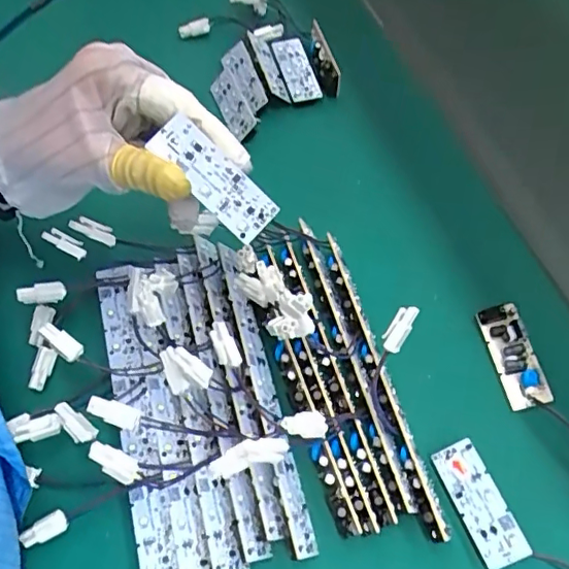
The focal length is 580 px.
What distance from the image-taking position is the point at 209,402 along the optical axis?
0.34 metres

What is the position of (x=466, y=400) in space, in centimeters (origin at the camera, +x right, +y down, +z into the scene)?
(11.7, 7.5, 37.2)

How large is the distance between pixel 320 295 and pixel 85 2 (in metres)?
0.34

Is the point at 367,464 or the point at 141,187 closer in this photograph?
the point at 141,187

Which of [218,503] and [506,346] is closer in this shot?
[218,503]

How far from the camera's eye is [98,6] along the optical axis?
502 millimetres

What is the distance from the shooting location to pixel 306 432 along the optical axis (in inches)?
10.55

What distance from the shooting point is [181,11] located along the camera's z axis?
0.50 m

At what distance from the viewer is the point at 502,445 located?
0.35 meters

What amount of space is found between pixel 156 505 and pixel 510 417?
216 mm

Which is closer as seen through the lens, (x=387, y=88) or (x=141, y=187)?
(x=141, y=187)

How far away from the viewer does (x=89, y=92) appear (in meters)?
0.27

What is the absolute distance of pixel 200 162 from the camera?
268 mm

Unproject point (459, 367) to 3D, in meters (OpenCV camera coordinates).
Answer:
(0.116, 0.055, 0.384)

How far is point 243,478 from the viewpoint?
12.67 inches

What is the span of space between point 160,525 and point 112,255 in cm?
16.3

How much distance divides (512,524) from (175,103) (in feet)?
0.90

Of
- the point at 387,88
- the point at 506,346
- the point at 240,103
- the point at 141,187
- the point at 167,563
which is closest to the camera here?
the point at 141,187

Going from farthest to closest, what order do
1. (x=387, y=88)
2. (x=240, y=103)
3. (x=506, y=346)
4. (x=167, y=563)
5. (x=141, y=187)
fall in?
(x=387, y=88) → (x=240, y=103) → (x=506, y=346) → (x=167, y=563) → (x=141, y=187)

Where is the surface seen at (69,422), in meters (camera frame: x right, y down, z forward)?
(-0.117, 0.075, 0.314)

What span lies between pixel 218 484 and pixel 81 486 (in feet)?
0.26

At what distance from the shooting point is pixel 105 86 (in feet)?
0.88

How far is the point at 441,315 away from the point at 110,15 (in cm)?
38.1
